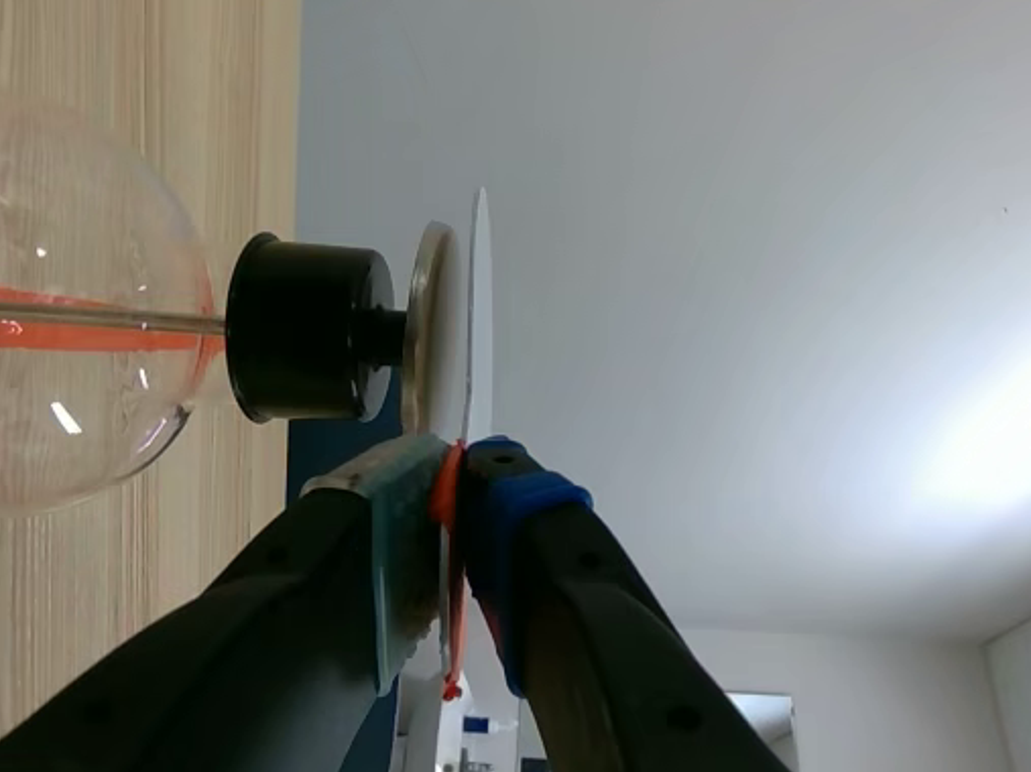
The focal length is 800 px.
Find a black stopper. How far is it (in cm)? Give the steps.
Position in the image: (314, 326)
Edges: (226, 328), (403, 328)
Size in the image = 403 - 226 = 177 px
Physical size ≈ 3.3 cm
Distance = focal length · physical size / size in the image = 800 · 3.3 / 177 = 14.9 cm
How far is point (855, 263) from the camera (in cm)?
132.4
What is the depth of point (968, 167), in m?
1.15
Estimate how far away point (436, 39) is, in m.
1.02
